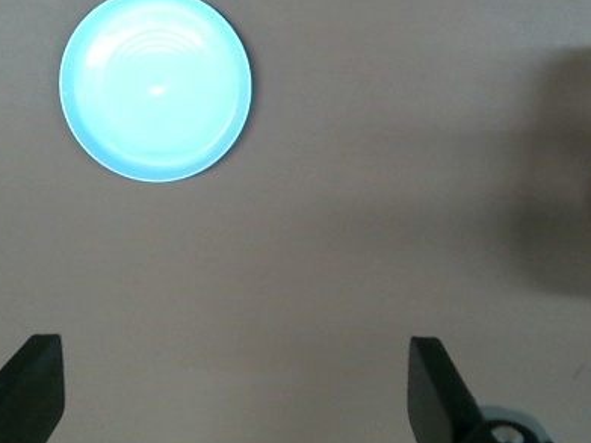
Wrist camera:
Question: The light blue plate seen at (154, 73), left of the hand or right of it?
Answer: Left

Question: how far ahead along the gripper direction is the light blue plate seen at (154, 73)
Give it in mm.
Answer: ~419 millimeters

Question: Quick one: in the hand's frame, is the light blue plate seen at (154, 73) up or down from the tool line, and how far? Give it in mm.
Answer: Up 99 millimeters

